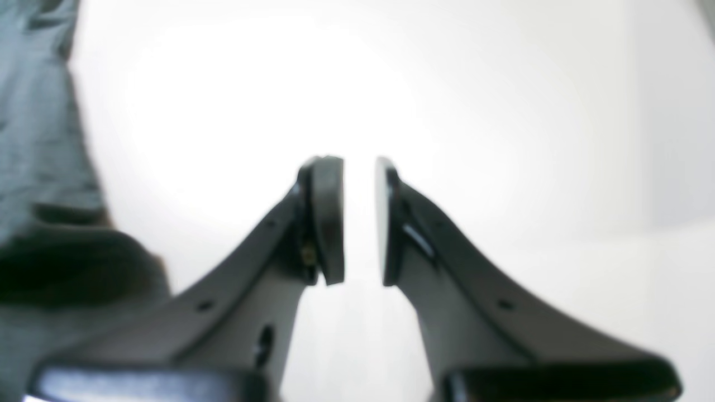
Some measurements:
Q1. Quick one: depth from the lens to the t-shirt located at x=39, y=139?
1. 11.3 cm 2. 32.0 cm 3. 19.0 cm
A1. 3

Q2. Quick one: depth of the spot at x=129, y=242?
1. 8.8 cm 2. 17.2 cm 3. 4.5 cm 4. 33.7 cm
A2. 2

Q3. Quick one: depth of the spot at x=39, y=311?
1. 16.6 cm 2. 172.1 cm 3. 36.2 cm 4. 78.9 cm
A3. 1

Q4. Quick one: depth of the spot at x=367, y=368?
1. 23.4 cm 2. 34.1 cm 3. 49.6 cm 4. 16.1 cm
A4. 4

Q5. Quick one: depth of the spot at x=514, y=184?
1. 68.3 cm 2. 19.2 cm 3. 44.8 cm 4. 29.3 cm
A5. 2

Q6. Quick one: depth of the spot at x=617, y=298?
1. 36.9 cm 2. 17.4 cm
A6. 2

